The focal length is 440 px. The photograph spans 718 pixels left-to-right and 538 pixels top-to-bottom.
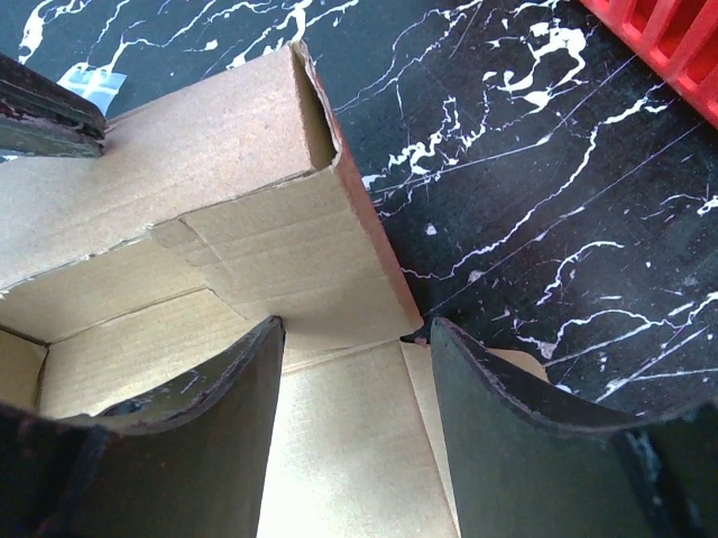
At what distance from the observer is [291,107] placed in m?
0.108

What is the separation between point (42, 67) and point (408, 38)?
0.213 metres

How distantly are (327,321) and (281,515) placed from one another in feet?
0.290

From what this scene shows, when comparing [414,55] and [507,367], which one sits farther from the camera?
[414,55]

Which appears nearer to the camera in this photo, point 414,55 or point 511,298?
point 511,298

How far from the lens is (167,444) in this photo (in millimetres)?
60

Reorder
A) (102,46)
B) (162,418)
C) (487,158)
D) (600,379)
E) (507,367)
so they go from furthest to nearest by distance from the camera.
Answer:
(102,46) > (487,158) > (600,379) > (507,367) > (162,418)

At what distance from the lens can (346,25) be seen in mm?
216

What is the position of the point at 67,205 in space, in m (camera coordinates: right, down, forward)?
(-0.079, -0.018, 0.117)

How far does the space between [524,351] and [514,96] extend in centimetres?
11.0

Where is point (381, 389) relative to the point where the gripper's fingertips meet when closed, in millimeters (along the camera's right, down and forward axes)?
(9, 28, 30)

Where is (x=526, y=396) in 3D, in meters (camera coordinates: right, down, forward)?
(0.031, 0.023, 0.082)

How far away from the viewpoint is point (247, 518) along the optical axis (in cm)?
10.1

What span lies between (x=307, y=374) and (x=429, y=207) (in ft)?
0.289

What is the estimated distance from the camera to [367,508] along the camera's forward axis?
0.565 ft

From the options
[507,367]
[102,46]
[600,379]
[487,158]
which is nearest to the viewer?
[507,367]

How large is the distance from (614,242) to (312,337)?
12.4cm

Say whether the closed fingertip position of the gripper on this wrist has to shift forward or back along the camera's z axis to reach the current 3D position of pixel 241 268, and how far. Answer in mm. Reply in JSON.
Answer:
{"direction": "back", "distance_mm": 28}

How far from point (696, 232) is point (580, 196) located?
0.143 ft

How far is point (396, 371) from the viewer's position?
0.180 m

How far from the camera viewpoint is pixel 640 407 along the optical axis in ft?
0.526

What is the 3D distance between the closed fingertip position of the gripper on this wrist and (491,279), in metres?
0.065

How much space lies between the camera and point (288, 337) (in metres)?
0.165

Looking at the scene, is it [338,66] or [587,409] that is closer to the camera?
[587,409]

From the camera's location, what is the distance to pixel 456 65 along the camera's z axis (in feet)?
0.655

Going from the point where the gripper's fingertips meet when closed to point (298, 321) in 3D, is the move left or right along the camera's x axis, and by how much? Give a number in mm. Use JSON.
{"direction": "left", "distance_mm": 21}

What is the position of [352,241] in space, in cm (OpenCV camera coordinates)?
(-0.3, -0.9, 11.7)
